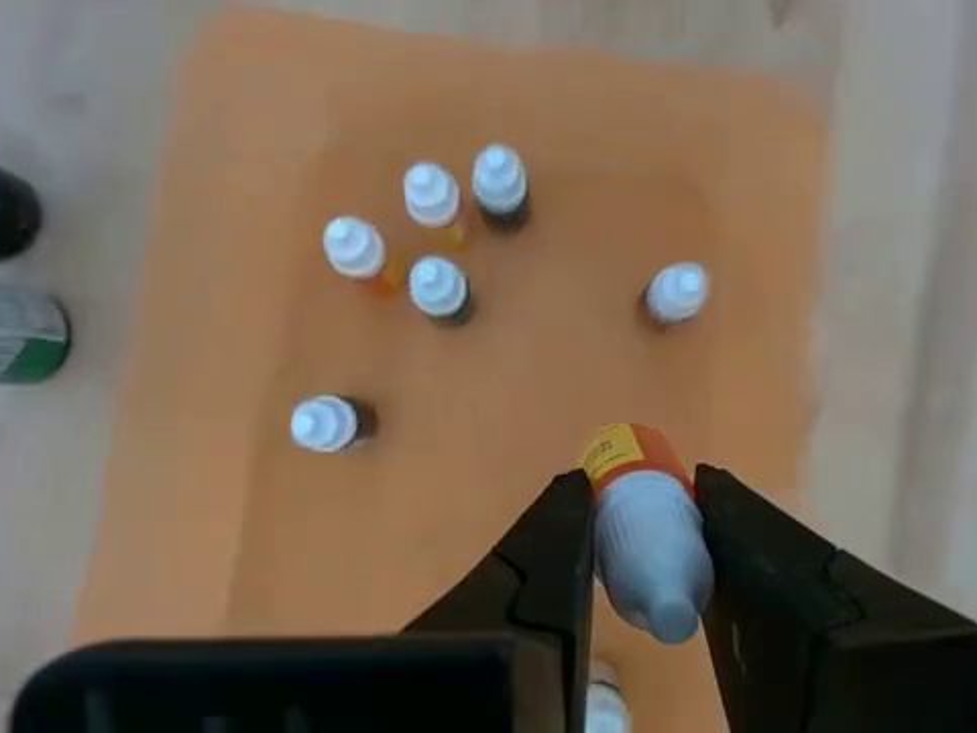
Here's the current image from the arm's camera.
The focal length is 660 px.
the tiny bottle at (497, 165) distance to camera (inches):
8
